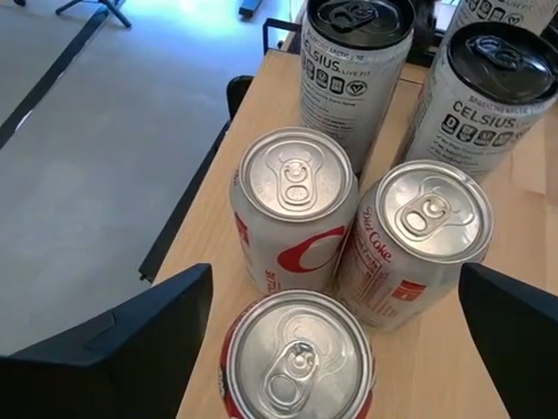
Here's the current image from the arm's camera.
Q1. Using depth, how far is the spot at pixel (505, 281) from the spot at pixel (387, 281) in inches? A rough figure will do.
A1. 4

Q2. Using depth, how far is the spot at pixel (99, 168) from the red cola can at (295, 361) in inches? A rough figure will do.
A2. 61

Q3. Using depth, how far is the spot at pixel (316, 277) from the spot at pixel (273, 324) in inches? A rough figure will do.
A3. 3

